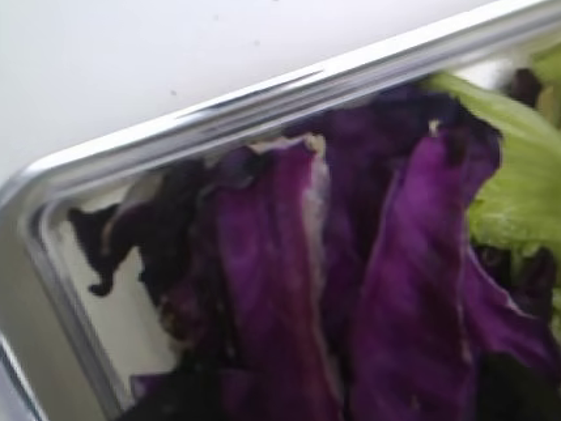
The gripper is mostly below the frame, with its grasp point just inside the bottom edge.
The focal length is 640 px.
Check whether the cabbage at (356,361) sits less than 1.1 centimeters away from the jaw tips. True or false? false
